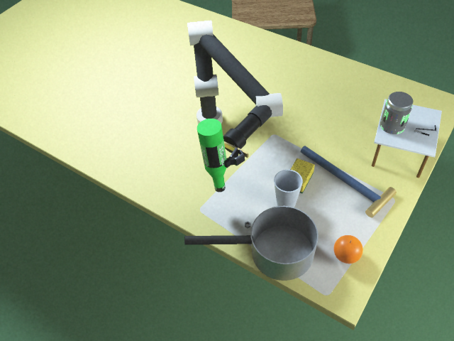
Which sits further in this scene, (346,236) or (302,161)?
(302,161)

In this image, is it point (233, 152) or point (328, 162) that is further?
point (328, 162)

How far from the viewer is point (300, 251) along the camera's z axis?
128.0 centimetres

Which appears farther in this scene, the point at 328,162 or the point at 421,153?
the point at 328,162

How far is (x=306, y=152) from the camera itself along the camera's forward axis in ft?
4.82

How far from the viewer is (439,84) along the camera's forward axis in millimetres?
2801

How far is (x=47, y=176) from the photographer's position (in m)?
2.51

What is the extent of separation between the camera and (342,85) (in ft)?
5.50

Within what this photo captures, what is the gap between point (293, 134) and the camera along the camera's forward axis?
1.55 metres

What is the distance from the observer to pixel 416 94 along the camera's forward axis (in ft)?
5.36

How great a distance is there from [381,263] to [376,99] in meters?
0.62

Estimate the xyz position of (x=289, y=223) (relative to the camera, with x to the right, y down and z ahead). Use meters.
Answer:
(0.170, 0.145, 1.316)

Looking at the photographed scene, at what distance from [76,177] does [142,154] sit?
43.45 inches

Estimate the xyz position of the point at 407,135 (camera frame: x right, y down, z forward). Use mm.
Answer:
(512, -100, 1359)

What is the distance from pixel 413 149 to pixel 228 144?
0.52m

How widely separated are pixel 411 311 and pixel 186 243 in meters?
1.24

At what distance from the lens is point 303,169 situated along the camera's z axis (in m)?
1.41
